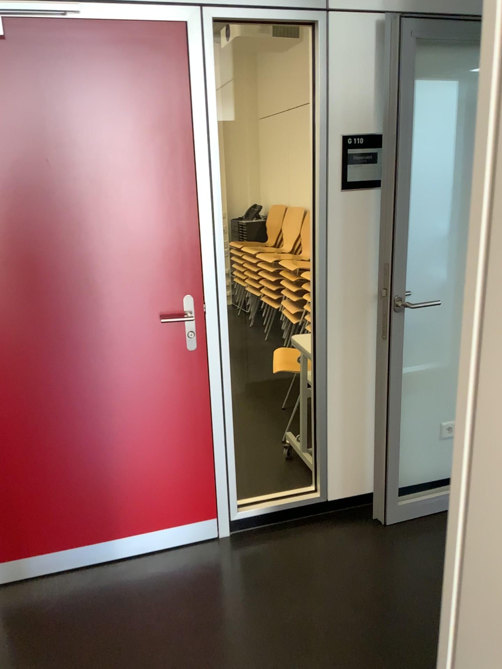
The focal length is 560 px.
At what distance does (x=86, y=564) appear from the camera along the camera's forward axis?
2326mm

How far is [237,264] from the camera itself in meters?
4.41

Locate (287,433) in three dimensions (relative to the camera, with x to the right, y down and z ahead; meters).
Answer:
(0.22, 0.61, 3.19)

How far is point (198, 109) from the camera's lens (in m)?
1.99

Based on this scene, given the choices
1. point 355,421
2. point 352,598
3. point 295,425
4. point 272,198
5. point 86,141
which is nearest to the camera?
point 86,141

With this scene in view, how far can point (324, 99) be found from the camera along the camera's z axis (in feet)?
7.10

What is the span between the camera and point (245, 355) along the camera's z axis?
4.59m

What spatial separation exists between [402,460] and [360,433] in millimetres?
252

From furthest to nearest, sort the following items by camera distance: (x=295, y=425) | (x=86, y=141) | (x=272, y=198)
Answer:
(x=272, y=198), (x=295, y=425), (x=86, y=141)

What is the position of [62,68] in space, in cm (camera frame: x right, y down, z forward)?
(-62, -86, 185)

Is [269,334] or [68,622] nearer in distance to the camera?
[68,622]

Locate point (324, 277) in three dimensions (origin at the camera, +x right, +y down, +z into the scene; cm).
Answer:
(31, -21, 233)

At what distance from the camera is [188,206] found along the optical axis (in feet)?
6.86

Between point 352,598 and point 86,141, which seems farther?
point 352,598

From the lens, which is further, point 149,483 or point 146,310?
point 149,483

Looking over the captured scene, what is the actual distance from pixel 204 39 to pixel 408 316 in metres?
1.40

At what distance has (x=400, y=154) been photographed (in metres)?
2.20

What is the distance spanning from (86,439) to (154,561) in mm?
619

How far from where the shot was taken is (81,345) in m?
2.11

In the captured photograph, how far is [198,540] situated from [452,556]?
178 cm

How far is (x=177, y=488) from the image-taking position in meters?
2.38

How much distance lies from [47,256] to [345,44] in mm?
1355

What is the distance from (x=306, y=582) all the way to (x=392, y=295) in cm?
123
